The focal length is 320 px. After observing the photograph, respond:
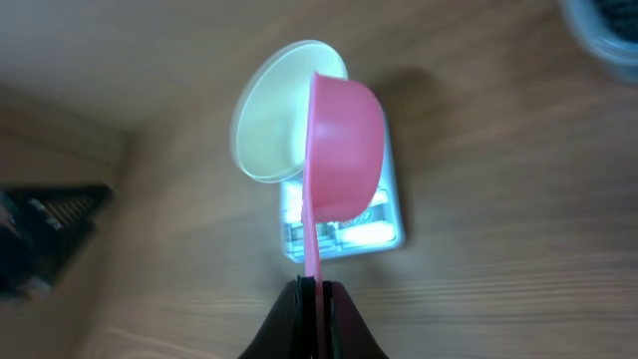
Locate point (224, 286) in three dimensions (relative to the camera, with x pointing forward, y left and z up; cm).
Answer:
(49.3, 13.9, -16.5)

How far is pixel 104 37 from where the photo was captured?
655mm

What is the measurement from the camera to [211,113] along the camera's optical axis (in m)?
0.680

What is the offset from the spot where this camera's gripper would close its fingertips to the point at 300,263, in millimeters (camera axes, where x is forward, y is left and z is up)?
(318, 19, -73)

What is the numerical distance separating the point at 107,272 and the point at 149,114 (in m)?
0.430

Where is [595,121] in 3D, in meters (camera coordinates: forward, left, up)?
(0.264, -0.231, 0.048)

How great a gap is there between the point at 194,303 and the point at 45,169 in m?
0.604

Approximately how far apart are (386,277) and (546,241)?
5.79 inches

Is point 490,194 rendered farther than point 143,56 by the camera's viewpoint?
No

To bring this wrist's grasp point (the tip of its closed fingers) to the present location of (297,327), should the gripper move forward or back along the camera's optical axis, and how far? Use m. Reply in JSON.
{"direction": "back", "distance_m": 0.026}

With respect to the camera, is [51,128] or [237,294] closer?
[237,294]

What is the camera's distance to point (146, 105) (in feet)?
2.834

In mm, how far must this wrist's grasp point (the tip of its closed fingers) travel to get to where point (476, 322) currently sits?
244

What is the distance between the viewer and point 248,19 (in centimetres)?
62.8

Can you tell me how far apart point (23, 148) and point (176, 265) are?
1.819ft

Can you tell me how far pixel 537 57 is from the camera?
306 mm

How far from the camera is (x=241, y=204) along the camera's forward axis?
525mm

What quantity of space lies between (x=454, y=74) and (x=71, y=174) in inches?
37.18

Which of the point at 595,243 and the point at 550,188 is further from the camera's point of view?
the point at 550,188

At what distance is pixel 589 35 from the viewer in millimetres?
221

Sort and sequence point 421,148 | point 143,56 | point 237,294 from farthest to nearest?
point 143,56 > point 237,294 > point 421,148

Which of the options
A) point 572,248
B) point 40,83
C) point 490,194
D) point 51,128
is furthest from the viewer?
point 51,128

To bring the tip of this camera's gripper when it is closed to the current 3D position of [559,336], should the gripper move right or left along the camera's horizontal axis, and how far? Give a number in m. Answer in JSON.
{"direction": "right", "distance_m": 0.183}

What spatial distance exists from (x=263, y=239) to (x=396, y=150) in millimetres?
229

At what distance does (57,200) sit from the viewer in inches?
10.85

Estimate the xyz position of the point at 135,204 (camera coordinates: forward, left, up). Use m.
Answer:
(0.796, 0.447, -0.064)

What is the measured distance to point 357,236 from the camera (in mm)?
353
